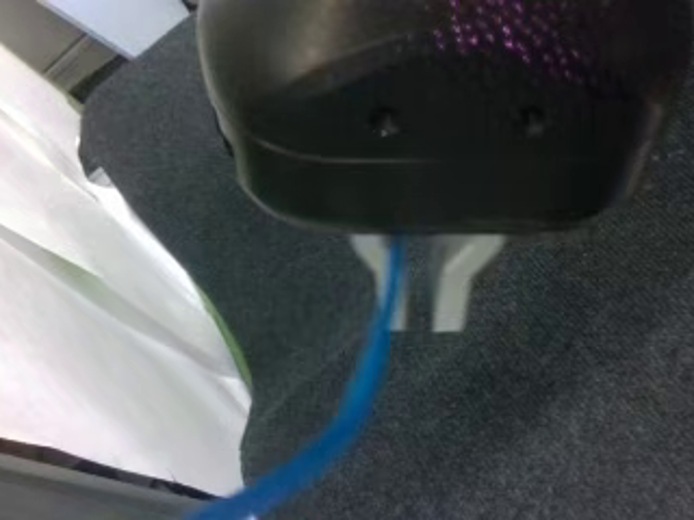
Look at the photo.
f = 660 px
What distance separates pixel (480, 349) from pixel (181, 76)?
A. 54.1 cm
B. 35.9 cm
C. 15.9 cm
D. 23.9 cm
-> A.
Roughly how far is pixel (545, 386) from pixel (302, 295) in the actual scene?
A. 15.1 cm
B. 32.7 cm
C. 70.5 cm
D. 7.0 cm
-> B.
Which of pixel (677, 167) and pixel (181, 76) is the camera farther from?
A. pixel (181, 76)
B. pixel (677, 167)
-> A.
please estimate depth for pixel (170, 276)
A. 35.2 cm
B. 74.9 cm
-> B.
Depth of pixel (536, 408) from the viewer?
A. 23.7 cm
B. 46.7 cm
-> B.
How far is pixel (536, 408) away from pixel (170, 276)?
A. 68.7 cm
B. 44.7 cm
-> B.
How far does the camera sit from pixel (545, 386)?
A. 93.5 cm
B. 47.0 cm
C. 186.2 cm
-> B.
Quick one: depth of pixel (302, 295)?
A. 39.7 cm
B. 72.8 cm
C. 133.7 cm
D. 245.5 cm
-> B.
